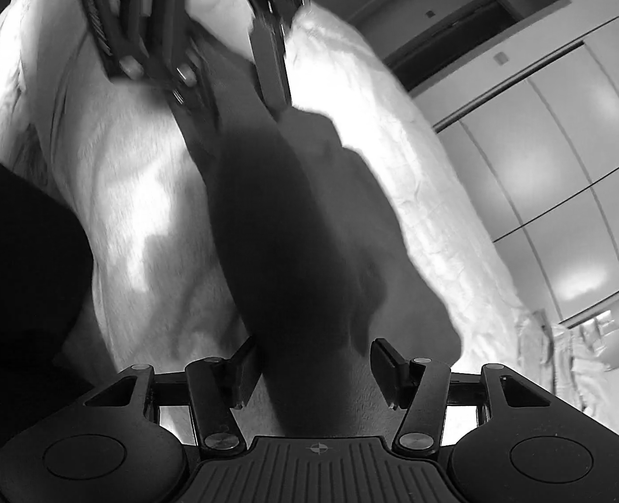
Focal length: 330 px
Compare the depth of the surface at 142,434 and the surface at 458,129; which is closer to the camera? surface at 142,434
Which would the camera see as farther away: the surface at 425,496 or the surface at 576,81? surface at 576,81
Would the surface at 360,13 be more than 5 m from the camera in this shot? No
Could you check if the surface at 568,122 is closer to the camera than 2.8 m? Yes
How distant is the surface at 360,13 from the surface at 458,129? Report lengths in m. 1.29
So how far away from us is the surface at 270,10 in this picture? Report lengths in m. 0.14
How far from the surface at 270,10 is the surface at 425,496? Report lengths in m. 0.20
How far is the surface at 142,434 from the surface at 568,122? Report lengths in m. 2.69
